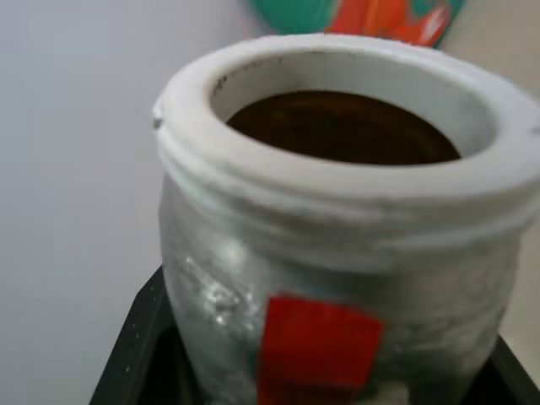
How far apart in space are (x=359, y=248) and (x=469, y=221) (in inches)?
1.53

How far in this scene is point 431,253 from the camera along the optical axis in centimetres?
9.4

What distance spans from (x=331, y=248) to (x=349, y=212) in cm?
1.2

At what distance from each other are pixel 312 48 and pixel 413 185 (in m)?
0.05

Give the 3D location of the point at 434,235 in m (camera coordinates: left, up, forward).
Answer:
(-0.049, -0.010, 0.099)

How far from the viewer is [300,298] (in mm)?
64

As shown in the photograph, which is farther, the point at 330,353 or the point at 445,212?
the point at 445,212

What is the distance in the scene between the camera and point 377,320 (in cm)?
6.3

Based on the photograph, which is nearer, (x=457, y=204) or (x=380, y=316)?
(x=380, y=316)

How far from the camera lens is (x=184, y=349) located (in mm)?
63

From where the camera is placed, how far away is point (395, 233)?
9.6 centimetres

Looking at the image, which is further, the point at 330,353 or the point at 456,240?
the point at 456,240

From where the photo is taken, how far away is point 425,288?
78 mm

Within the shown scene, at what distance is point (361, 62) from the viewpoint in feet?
0.23

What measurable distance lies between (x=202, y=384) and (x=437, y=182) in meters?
0.08

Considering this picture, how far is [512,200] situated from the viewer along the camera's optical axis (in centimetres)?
10.9

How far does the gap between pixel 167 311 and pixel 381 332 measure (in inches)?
1.59

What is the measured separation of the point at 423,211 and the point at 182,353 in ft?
0.25

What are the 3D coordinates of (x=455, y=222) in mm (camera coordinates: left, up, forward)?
(-57, -6, 101)

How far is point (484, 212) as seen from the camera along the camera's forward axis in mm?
106

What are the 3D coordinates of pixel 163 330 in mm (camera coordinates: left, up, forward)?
(20, -23, 60)
